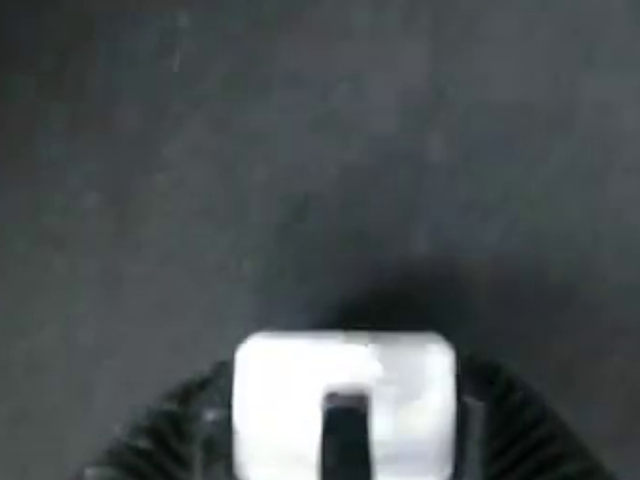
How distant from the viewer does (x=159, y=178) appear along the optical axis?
136 mm

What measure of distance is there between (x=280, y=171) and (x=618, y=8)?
2.11 inches

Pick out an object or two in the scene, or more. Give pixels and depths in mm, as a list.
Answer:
- white plug [289,431]: 114 mm

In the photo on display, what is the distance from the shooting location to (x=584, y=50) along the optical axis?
0.381 ft

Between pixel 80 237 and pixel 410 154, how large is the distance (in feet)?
0.184

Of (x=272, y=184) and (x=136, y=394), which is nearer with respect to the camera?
(x=272, y=184)

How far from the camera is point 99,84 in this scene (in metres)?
0.130

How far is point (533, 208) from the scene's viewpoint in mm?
128

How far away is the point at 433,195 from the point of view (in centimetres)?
13.0

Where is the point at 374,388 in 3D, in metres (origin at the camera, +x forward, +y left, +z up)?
(0.110, -0.007, -0.019)

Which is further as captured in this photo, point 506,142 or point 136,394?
point 136,394

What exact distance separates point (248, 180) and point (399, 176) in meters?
0.023

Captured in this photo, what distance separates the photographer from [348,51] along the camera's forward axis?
0.121 metres

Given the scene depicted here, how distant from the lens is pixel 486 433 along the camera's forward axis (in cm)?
11.2

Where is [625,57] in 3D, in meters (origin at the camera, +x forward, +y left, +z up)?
(0.116, -0.042, 0.025)

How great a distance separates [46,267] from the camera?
147mm

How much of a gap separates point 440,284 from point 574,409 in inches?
1.35
